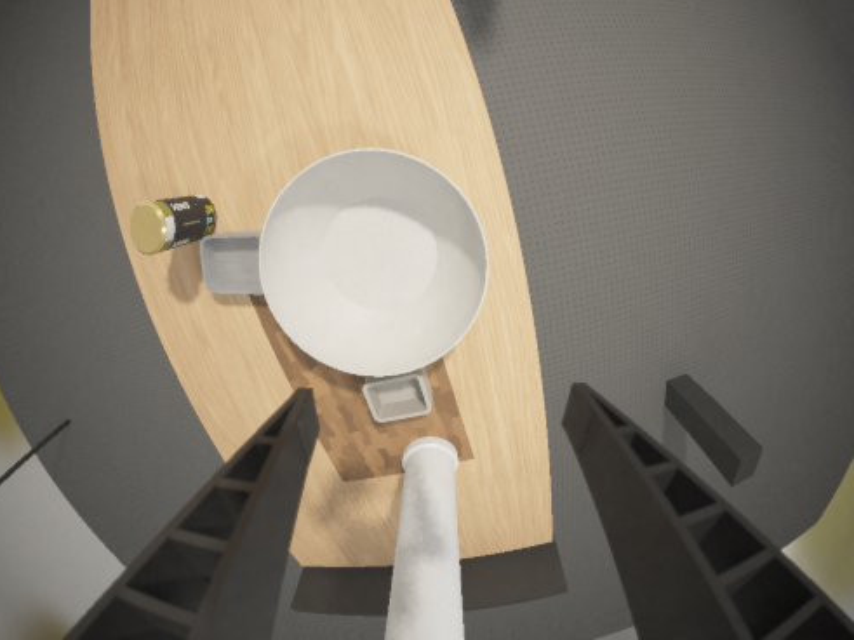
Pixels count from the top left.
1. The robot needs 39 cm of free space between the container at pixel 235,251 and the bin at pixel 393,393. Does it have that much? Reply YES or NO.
NO.
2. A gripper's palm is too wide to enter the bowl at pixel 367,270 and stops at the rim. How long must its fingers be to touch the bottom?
8 cm.
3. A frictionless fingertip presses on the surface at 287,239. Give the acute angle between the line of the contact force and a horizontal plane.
33°.
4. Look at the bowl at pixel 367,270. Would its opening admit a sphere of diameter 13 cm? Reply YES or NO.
YES.
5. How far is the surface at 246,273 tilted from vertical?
90°.
